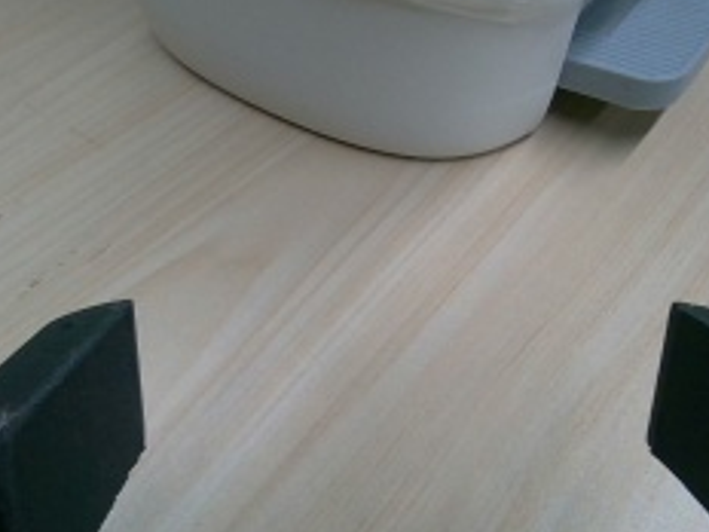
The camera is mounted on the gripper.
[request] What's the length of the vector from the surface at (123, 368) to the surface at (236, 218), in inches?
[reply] Around 4.6 in.
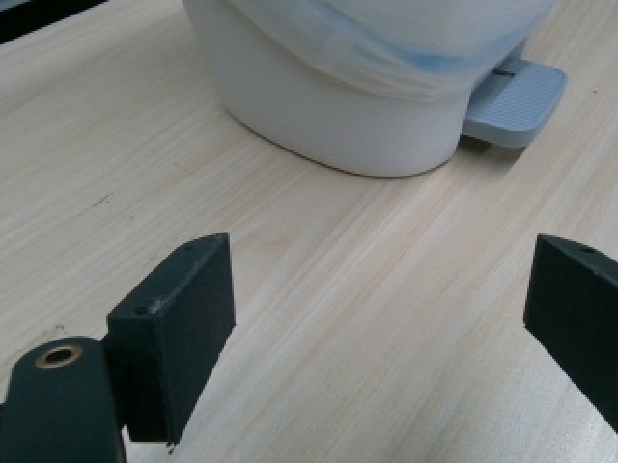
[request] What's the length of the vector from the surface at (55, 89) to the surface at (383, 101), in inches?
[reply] Around 10.6 in.
